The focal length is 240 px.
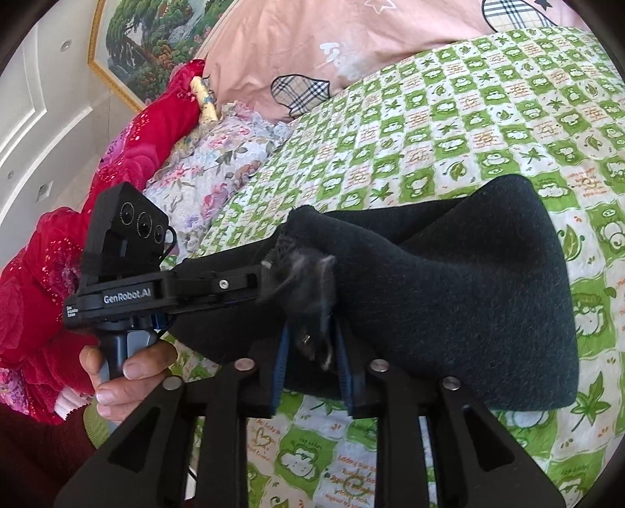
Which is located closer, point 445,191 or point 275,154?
point 445,191

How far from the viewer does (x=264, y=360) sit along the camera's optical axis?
0.273 ft

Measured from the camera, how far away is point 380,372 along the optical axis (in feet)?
0.237

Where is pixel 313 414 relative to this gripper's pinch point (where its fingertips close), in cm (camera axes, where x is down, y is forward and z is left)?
(6.5, 0.2, -0.1)

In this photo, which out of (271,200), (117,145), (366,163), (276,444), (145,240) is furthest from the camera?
(117,145)

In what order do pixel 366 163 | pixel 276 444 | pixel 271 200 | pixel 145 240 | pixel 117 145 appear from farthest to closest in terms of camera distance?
pixel 117 145 → pixel 271 200 → pixel 366 163 → pixel 145 240 → pixel 276 444

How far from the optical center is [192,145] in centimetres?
55.3

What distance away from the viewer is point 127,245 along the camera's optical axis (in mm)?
141

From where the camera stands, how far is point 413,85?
28.2 cm

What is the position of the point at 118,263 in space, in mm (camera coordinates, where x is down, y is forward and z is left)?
(4, 130, 136)

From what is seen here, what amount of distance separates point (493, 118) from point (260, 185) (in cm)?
42.5

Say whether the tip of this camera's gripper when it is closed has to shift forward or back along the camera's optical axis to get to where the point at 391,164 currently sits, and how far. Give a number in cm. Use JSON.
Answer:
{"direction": "forward", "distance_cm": 11.7}

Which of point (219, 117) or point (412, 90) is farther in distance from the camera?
point (219, 117)

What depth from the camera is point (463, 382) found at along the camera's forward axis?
0.063 metres

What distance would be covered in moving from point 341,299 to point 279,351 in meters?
0.039

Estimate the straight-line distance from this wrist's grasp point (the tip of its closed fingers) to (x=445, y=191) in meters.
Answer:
0.149

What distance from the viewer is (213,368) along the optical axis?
0.720 feet

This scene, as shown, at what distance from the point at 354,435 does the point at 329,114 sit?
0.510 meters

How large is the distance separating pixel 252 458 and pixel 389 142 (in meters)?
0.361

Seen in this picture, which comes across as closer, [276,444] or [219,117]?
[276,444]

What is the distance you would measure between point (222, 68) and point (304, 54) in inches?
9.79

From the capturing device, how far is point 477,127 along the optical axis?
0.611 feet

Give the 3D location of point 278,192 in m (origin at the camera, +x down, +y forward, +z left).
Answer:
(-0.111, 0.401, 0.054)

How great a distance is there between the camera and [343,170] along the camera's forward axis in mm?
303

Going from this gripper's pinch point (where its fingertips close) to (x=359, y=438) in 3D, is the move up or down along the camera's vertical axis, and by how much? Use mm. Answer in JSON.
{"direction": "down", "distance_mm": 66}

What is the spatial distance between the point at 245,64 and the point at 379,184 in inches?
20.46

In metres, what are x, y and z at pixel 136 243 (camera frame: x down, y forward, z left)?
(-0.011, 0.154, 0.138)
